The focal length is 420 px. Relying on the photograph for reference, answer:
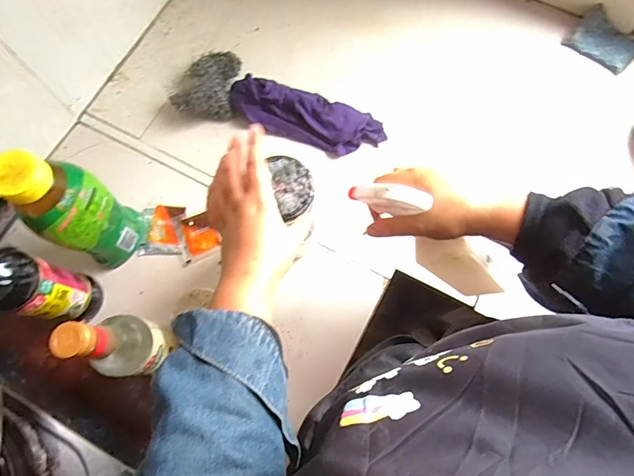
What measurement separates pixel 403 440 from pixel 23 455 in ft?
1.522

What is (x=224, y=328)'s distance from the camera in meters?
0.322

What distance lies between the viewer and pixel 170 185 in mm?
663

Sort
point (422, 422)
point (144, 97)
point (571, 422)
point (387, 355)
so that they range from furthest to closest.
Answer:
point (144, 97), point (387, 355), point (422, 422), point (571, 422)

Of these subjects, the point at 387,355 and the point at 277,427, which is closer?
the point at 277,427

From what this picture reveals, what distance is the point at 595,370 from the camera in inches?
7.88

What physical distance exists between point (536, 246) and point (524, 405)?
0.193 metres

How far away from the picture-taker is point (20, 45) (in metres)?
0.568

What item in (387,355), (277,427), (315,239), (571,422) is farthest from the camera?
(315,239)

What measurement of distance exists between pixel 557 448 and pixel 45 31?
74.4 centimetres

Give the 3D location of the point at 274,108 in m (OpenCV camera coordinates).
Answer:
(-0.067, -0.207, 0.673)

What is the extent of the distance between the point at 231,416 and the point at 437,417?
151 mm

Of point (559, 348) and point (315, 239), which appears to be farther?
point (315, 239)

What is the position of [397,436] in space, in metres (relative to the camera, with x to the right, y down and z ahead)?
(0.039, 0.096, 0.205)

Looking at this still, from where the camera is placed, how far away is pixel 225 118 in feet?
2.257

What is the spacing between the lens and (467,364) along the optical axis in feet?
0.780

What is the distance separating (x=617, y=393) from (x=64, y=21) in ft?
2.515

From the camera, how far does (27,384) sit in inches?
20.15

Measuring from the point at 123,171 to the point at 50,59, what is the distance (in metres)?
0.185

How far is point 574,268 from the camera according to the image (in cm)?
34.2

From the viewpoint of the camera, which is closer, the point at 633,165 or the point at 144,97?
the point at 633,165

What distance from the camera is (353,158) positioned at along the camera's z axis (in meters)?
0.671

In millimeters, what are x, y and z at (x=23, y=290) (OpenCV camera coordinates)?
(-321, 57, 461)
